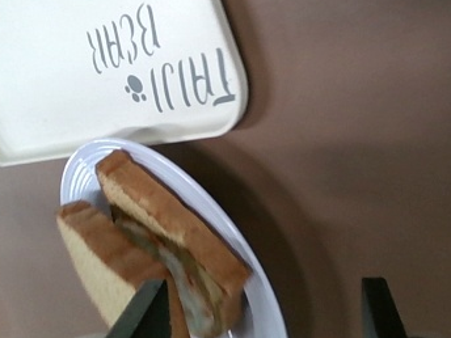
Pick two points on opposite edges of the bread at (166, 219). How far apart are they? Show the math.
True size ~ 13.0 cm
Edges: (119, 149), (235, 322)
Apparent size = sqrt((235 - 119)**2 + (322 - 149)**2) = 208 px
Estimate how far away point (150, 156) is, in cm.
30.1
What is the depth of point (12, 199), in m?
0.551
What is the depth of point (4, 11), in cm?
40.9
